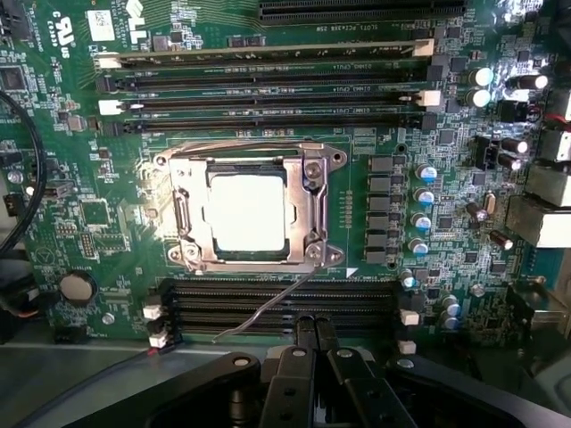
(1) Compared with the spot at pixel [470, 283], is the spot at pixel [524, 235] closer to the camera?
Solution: yes
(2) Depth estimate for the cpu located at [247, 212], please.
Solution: 19.0 cm
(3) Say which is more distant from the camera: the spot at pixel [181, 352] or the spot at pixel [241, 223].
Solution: the spot at pixel [181, 352]
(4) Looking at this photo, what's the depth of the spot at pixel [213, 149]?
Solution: 16.7 cm
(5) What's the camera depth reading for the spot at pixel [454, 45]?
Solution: 16.2 cm
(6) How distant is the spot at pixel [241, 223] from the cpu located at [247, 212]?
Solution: 0.7 cm
